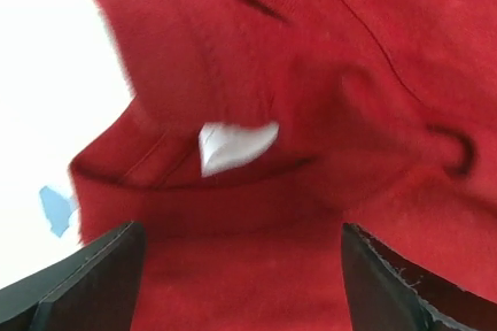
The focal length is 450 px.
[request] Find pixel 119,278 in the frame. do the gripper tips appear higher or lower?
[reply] Higher
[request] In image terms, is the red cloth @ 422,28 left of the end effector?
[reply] No
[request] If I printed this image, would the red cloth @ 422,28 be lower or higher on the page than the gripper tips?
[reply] Higher
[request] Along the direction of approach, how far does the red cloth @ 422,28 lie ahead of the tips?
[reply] ~3.9 centimetres
